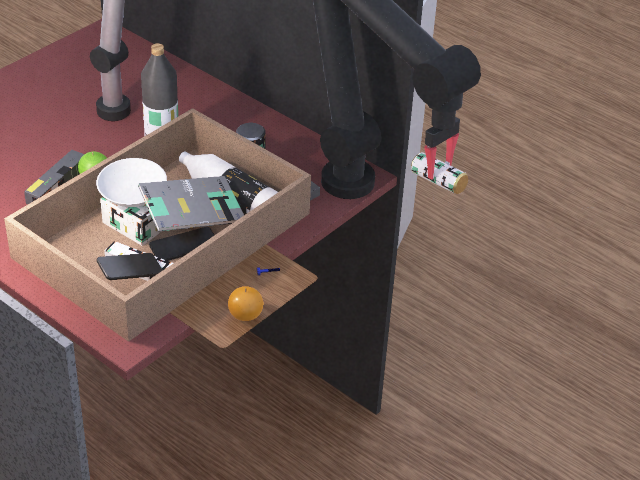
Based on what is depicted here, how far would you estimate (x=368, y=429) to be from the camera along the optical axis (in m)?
3.807

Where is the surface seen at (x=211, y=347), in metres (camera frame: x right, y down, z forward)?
(-0.343, 0.339, 4.038)

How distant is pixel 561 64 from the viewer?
5358mm

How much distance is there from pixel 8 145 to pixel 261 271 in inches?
32.14

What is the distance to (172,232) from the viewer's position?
3.062 metres

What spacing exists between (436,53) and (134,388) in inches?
63.80

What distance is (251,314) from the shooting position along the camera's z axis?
2.808 meters

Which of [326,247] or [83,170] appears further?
[326,247]

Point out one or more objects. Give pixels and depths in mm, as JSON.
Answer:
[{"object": "book", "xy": [190, 203], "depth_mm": 2967}, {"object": "bowl", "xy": [127, 180], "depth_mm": 3068}]

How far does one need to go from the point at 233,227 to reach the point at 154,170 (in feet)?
0.949

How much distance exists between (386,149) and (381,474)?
3.300 ft

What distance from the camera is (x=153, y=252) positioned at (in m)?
2.996

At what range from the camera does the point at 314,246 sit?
3647 millimetres

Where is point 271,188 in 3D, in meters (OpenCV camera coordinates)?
(-0.117, -0.124, 3.077)

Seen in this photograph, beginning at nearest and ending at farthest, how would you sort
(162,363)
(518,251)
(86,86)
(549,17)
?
(86,86), (162,363), (518,251), (549,17)

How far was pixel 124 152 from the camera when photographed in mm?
3100

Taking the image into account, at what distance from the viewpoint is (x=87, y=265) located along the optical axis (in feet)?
9.718

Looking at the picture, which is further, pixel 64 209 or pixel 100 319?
pixel 64 209
